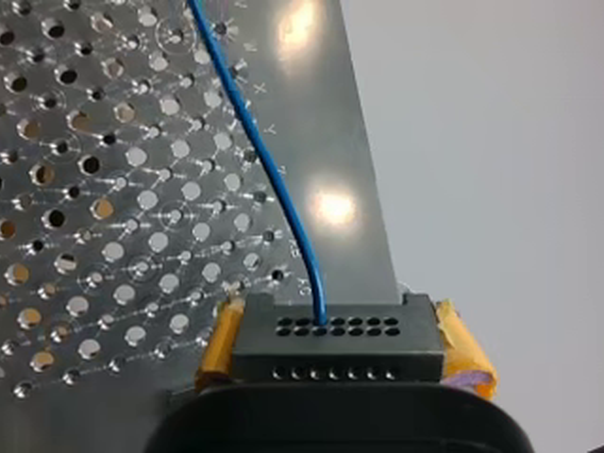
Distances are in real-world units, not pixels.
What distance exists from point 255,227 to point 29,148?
10.4 centimetres

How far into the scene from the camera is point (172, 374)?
0.270 m

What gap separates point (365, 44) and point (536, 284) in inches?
7.16

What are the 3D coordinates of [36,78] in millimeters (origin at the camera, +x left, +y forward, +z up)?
(114, 253, 63)

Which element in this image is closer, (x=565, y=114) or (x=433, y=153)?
(x=433, y=153)

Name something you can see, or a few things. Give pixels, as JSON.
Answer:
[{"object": "thin blue cable", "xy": [284, 191]}]

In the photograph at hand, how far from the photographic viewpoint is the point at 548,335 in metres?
0.358

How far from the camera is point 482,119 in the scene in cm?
33.6

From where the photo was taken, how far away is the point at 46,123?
0.834 feet

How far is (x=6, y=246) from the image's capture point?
252 mm

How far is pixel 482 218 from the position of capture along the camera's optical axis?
339 mm

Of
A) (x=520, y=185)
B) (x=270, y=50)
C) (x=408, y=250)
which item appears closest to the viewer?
(x=270, y=50)

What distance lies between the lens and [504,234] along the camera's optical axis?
1.130ft

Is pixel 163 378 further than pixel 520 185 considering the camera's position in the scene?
No

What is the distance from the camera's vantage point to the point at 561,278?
0.358 meters

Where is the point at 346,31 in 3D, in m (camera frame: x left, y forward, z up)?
(-0.024, 0.307, 0.105)

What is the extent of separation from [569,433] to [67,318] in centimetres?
31.9

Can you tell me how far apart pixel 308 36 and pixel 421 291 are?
6.05 inches
